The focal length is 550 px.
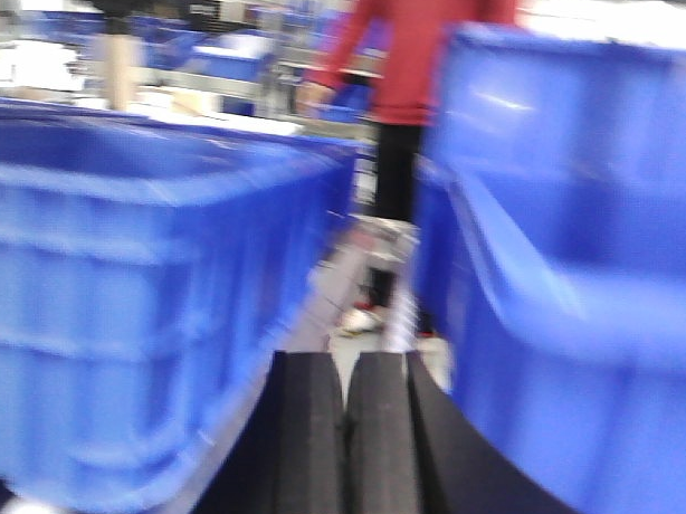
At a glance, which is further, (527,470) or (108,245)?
(108,245)

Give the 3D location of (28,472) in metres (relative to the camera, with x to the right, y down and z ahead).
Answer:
(-0.148, 0.102, 0.268)

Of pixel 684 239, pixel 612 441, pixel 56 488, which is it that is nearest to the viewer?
pixel 612 441

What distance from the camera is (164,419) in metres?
0.284

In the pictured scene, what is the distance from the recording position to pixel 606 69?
581mm

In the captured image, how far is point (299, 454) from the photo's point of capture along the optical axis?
3.28 inches

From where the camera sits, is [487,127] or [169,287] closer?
[169,287]

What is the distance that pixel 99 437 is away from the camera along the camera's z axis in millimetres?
259

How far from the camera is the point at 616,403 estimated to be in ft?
0.646

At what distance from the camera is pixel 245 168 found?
63.1 centimetres

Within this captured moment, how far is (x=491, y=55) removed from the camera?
0.599 m

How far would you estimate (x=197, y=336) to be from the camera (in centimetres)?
30.0

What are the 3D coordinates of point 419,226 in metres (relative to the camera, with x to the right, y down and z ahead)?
(0.088, -0.035, 0.634)

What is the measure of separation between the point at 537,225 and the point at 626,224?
90mm

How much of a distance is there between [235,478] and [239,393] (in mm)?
324

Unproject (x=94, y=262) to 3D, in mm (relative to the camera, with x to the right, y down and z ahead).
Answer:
(-106, 2, 239)

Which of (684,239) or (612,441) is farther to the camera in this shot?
(684,239)

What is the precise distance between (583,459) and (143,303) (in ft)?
0.628

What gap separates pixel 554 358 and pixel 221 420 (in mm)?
233

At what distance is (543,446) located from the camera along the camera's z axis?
0.680 ft

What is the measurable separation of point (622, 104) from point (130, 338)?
55.1 centimetres

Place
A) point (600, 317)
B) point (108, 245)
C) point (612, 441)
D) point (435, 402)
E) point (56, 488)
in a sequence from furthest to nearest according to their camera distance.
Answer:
point (56, 488) > point (108, 245) > point (612, 441) > point (600, 317) > point (435, 402)

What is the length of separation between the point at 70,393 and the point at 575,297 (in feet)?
0.712
